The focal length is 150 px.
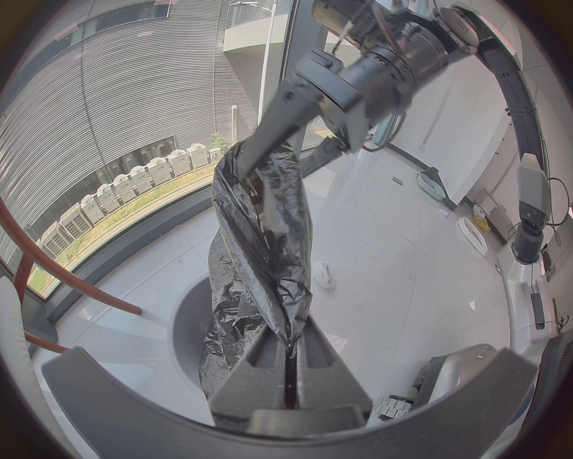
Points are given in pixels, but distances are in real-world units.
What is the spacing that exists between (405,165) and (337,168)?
1466mm

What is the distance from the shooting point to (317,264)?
21.08 inches

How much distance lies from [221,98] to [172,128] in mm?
229

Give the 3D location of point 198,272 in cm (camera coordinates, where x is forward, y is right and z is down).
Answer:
(47.3, -29.5, 14.3)

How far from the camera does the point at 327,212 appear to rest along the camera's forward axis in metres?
0.770

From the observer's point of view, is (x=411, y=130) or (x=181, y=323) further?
(x=411, y=130)

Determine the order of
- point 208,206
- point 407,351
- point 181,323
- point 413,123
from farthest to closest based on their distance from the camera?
1. point 413,123
2. point 208,206
3. point 407,351
4. point 181,323

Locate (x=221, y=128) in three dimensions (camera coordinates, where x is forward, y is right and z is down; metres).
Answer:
(0.570, -0.282, -0.440)

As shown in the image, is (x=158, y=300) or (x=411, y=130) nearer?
(x=158, y=300)

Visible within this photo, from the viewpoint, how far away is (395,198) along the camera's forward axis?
3.372 feet

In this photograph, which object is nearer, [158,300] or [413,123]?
[158,300]

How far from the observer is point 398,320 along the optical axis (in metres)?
0.452

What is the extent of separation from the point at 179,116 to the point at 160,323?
0.689 metres

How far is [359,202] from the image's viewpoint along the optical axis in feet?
2.917

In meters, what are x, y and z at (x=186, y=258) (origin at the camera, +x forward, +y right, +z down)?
(0.494, -0.357, 0.103)

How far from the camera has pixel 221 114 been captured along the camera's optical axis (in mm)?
529

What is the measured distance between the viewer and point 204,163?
2.020 feet

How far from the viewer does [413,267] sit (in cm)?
62.6

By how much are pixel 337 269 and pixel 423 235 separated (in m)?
0.742

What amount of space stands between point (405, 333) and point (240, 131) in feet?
3.623

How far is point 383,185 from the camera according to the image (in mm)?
1124

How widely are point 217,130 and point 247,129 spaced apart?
0.162 meters

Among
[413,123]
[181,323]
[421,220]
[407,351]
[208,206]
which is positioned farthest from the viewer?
[413,123]
